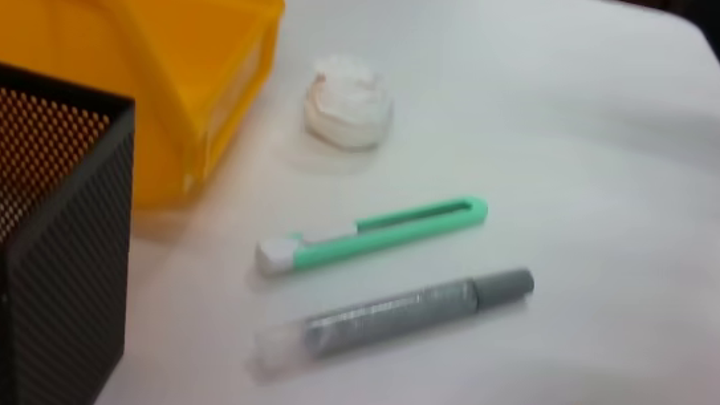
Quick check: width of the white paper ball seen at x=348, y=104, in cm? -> About 5.0 cm
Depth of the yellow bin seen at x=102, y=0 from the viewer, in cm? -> About 29.6 cm
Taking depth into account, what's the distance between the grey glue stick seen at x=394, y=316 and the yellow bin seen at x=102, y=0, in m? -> About 0.166 m
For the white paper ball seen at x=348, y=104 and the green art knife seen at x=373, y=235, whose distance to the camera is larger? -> The white paper ball
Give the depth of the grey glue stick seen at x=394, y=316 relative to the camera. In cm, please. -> About 32.9 cm
